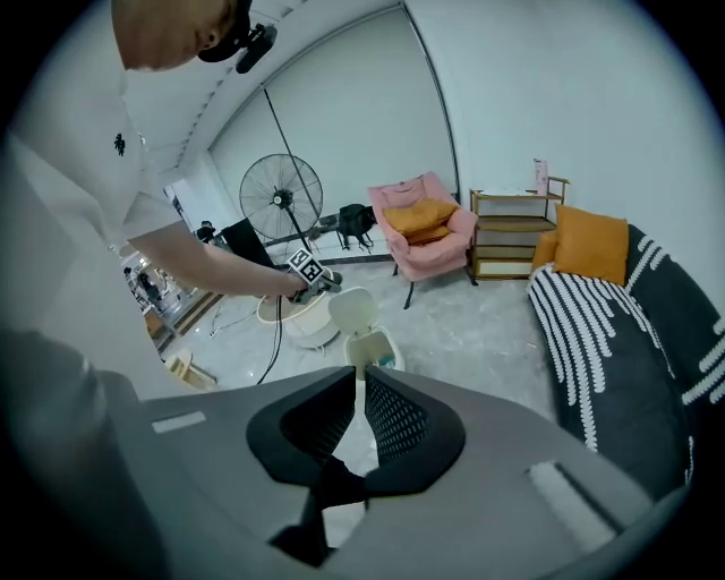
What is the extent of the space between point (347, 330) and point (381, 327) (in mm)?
149

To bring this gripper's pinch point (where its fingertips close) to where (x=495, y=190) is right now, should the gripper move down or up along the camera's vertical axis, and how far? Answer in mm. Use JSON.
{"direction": "up", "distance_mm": 717}

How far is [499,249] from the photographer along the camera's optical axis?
1.27 meters

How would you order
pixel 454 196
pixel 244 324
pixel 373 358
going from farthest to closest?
1. pixel 244 324
2. pixel 454 196
3. pixel 373 358

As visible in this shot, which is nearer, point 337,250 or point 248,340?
point 248,340

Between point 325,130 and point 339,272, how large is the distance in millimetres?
1612

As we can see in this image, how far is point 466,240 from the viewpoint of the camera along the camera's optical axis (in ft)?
3.30

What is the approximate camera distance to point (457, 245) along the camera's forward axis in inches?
40.41

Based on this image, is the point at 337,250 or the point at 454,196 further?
the point at 337,250

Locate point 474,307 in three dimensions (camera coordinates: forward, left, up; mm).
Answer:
(1101, -800, -147)

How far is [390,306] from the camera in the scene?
54.80 inches

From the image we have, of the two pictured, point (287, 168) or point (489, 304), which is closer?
point (489, 304)

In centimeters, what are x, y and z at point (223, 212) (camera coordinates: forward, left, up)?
(247.8, 252.5, 136.1)

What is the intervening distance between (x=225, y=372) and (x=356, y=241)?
192.1cm

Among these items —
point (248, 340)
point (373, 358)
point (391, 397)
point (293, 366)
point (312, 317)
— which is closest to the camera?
point (391, 397)

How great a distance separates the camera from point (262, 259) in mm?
2086

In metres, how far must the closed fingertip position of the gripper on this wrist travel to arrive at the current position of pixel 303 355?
1.30

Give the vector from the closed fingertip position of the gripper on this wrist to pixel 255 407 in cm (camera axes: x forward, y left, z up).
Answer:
(-4.8, 3.9, 0.1)

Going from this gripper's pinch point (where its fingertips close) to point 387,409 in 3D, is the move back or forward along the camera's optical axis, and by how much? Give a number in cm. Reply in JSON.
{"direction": "back", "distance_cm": 2.5}

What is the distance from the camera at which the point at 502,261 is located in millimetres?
1105

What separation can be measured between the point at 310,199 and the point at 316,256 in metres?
0.97

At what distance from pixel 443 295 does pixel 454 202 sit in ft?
2.37

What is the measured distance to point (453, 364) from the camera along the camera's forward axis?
2.817 feet

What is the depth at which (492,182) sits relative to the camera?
1.01 meters

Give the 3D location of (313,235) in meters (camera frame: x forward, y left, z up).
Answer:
(2.243, 0.672, 0.712)

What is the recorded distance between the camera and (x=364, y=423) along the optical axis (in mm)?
758

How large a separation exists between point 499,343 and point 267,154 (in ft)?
9.97
